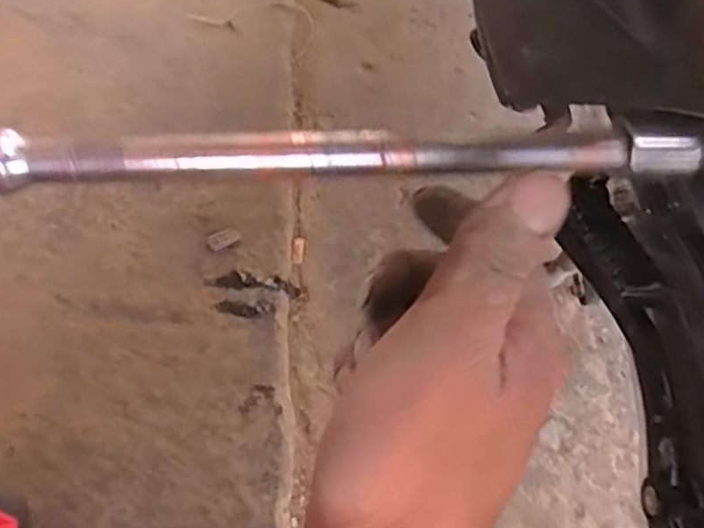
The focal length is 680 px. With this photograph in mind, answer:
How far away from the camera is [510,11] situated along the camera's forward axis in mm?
320

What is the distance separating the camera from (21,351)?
0.617m

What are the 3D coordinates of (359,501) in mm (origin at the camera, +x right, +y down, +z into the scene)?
(2, 63, 180)

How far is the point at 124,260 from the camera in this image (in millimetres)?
675

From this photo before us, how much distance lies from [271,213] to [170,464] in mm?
280

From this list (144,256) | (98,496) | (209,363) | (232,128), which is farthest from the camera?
(232,128)

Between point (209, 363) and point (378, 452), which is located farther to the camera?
point (209, 363)

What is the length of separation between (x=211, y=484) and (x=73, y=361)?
177 millimetres

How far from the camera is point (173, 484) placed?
0.546m

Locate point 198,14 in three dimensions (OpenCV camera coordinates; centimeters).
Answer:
(-20.1, -32.7, 89.3)

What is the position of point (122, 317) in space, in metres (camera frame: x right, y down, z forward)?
(-0.215, 0.051, 0.639)

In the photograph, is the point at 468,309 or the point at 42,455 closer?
the point at 468,309

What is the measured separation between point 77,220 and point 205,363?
0.735 ft

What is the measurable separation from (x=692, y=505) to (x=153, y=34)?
81.5cm

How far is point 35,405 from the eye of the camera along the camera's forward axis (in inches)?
23.19

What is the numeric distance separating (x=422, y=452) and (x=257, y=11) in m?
0.841

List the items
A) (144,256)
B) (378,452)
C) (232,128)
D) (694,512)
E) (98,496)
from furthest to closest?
(232,128) > (144,256) > (98,496) > (694,512) > (378,452)

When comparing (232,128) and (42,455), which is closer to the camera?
(42,455)

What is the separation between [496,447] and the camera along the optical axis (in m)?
0.186

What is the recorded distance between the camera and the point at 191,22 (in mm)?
887

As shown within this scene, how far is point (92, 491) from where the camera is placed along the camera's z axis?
0.545 m

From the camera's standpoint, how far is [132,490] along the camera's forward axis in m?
0.545

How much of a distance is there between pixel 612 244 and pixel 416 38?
26.29 inches
